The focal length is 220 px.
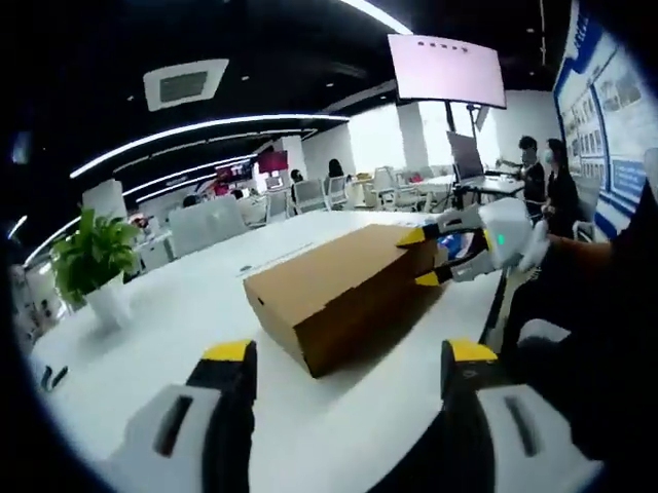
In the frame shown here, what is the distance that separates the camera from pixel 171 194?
4268mm

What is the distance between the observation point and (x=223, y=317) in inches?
14.29

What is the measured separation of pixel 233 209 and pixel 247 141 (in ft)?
17.330

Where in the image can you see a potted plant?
(93, 257)

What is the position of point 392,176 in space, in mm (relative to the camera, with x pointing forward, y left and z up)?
(3411, -814, 1213)

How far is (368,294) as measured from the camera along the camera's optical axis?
0.850ft

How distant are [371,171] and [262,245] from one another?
15.747 ft

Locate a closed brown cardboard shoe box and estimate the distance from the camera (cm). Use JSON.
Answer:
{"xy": [339, 293], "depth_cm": 23.2}

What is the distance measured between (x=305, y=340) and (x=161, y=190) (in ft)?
20.990

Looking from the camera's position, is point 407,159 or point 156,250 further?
point 407,159

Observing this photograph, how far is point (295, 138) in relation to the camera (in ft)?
18.104

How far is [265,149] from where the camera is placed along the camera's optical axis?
18.300ft

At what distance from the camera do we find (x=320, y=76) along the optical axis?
2798mm

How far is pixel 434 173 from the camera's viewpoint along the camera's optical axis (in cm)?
368.7

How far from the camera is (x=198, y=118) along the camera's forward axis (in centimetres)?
268.8

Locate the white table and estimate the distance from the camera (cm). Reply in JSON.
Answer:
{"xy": [195, 308], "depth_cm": 40.4}

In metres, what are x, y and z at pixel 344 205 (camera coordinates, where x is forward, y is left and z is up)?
(4.481, -0.033, 0.899)

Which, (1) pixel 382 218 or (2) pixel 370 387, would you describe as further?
(1) pixel 382 218

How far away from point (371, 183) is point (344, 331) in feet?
14.731

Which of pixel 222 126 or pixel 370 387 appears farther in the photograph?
pixel 222 126
